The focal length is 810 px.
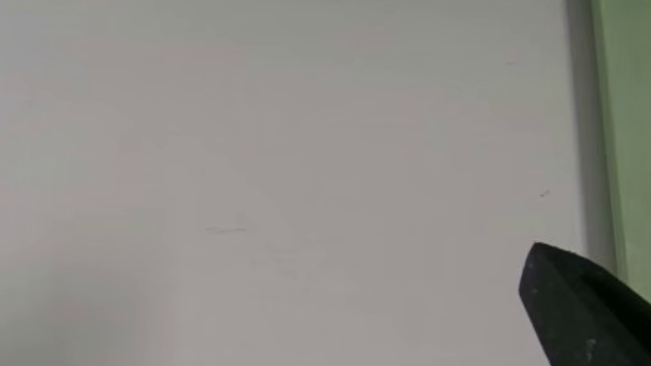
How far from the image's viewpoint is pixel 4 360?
292 mm

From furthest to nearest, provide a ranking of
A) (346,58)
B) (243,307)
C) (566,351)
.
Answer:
(346,58) → (243,307) → (566,351)

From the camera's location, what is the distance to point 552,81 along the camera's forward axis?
1.232 feet

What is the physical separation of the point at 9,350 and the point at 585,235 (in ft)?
0.765

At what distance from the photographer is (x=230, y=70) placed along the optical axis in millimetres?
361

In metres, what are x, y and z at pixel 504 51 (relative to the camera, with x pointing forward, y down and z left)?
(0.379, -0.055, -0.074)

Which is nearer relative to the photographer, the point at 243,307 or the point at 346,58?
the point at 243,307

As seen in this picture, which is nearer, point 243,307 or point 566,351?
point 566,351

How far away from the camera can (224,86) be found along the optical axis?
14.04 inches

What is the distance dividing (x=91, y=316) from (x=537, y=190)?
0.615 ft

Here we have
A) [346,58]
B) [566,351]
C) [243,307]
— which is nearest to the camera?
[566,351]

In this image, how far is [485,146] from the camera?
1.174ft

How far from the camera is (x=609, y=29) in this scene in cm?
38.1

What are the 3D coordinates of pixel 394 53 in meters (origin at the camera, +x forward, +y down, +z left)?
(0.374, -0.055, -0.028)

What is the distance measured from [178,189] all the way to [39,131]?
2.62 inches

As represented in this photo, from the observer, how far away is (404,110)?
361 millimetres

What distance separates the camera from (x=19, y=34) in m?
0.357

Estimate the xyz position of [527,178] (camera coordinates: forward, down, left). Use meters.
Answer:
(0.354, -0.001, -0.080)

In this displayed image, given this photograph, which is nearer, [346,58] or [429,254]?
[429,254]

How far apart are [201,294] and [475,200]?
118 mm

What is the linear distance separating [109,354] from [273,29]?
163 millimetres

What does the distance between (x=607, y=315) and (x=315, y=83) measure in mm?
262

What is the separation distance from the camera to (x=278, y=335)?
1.021 feet
